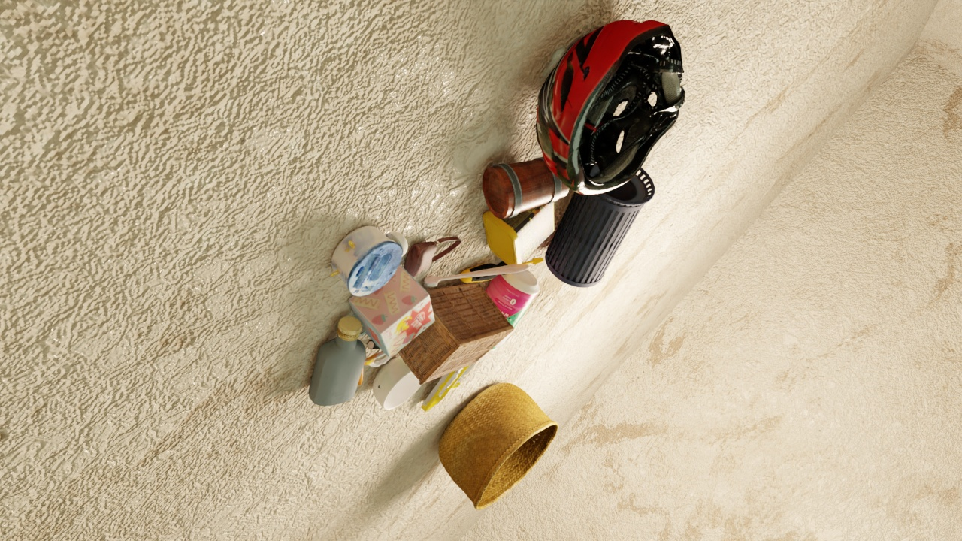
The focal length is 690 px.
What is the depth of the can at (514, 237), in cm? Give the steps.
Opposite edges: (484, 227), (555, 227)
Real size ≈ 12.0 cm
Size in pixels = 555 - 484 = 71 px
Depth = focal length * real size / size in pixels = 690 * 12.0 / 71 = 116.6 cm
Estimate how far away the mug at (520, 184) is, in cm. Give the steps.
Opposite edges: (488, 208), (561, 181)
Real size ≈ 11.9 cm
Size in pixels = sqrt((561 - 488)^2 + (208 - 181)^2) = 78 px
Depth = focal length * real size / size in pixels = 690 * 11.9 / 78 = 105.3 cm
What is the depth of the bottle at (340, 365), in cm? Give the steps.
Opposite edges: (348, 315), (331, 405)
Real size ≈ 13.9 cm
Size in pixels = sqrt((348 - 331)^2 + (405 - 315)^2) = 92 px
Depth = focal length * real size / size in pixels = 690 * 13.9 / 92 = 104.2 cm
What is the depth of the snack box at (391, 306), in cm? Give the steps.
Opposite edges: (364, 330), (422, 286)
Real size ≈ 10.9 cm
Size in pixels = sqrt((422 - 364)^2 + (330 - 286)^2) = 73 px
Depth = focal length * real size / size in pixels = 690 * 10.9 / 73 = 103.0 cm
